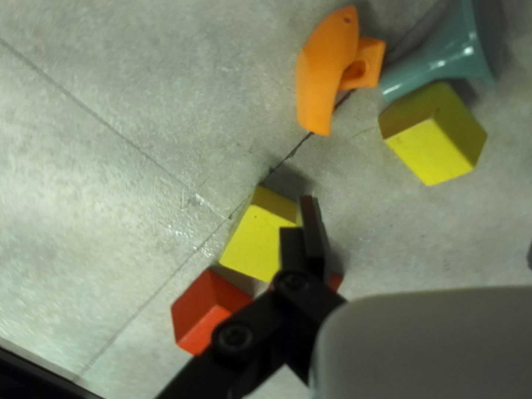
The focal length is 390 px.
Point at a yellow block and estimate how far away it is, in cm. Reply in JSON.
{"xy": [434, 135], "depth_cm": 19.0}
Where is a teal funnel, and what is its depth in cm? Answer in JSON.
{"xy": [459, 51], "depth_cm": 17.9}
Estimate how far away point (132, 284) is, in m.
0.252
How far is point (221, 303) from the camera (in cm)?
23.2
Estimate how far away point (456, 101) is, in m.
0.195
